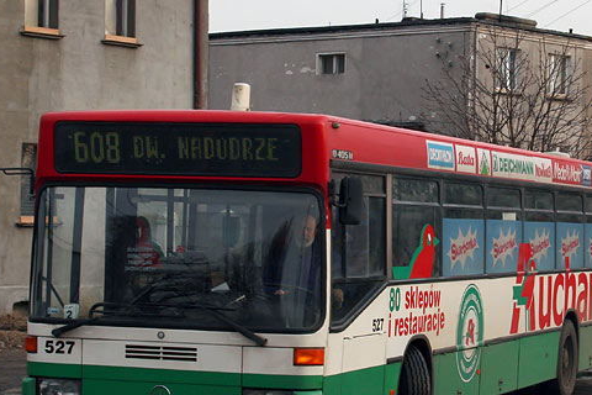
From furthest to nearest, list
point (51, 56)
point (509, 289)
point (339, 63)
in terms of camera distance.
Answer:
point (339, 63) > point (51, 56) > point (509, 289)

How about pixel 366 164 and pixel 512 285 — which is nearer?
pixel 366 164

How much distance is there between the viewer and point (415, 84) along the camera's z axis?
4210 cm

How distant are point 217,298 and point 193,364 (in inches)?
19.2

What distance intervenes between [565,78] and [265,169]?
2593cm

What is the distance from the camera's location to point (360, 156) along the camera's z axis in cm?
1059

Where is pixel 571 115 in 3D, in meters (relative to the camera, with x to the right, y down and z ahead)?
(8.59, -2.56, 43.80)

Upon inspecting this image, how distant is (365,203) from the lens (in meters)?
10.8

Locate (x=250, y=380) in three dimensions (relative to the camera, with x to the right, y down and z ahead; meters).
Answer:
(-0.31, 1.25, 9.74)

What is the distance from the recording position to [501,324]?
13544mm

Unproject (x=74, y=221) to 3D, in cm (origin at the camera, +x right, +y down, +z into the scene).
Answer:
(-160, 17, 1032)

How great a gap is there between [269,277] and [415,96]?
32622mm

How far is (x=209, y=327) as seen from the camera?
9.82m

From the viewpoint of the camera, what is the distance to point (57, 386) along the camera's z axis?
403 inches

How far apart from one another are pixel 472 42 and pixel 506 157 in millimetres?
26473

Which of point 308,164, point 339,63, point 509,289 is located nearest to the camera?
point 308,164

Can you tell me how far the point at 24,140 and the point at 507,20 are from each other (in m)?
21.3

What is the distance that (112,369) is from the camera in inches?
395

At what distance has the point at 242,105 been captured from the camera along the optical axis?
1103 cm

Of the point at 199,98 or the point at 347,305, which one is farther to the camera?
the point at 199,98

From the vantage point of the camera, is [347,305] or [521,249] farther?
[521,249]

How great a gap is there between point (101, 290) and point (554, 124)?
2223cm

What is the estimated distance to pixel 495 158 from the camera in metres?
13.6
